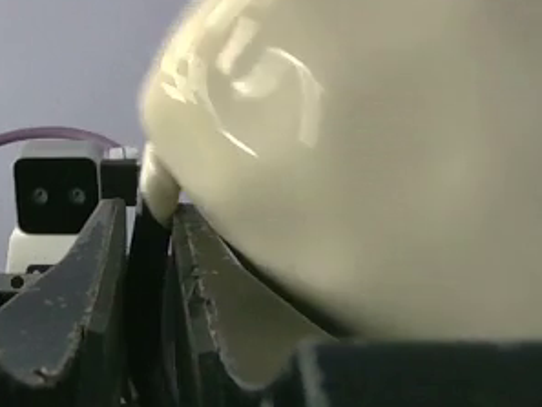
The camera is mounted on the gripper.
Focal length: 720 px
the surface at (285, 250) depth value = 0.125 metres.
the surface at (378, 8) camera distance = 0.117 metres.
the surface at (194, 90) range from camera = 0.121 metres.
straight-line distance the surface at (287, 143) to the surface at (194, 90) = 0.018 metres.
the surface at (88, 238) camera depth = 0.119 metres.
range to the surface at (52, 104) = 0.708 metres.
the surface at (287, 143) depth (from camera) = 0.119 metres.
